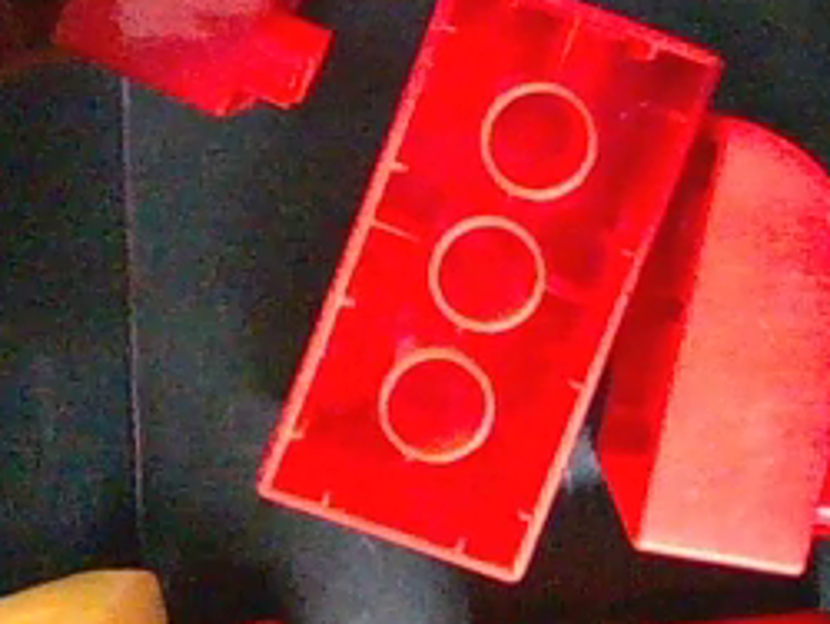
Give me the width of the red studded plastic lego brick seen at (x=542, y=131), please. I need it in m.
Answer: approx. 0.030 m
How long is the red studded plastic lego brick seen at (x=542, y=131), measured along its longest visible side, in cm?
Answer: approx. 6.3 cm
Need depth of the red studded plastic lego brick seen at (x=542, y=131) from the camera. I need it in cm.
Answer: approx. 14.3 cm
